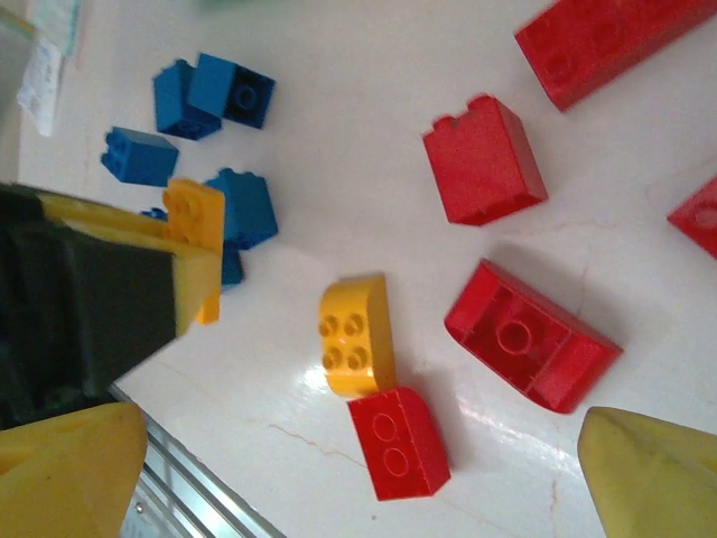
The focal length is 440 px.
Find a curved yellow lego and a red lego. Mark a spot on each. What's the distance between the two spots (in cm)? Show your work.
Curved yellow lego: pixel (356, 334), depth: about 21.2 cm
Red lego: pixel (398, 443), depth: about 19.9 cm
Offset in the image plane: about 5.1 cm
Depth offset = 21.2 - 19.9 = 1.3 cm
Total distance = sqrt(offset in the image plane^2 + depth offset^2) = sqrt(5.1^2 + 1.3^2) = 5.3 cm
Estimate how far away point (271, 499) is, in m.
0.28
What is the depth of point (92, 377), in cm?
15.0
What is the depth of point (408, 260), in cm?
21.8
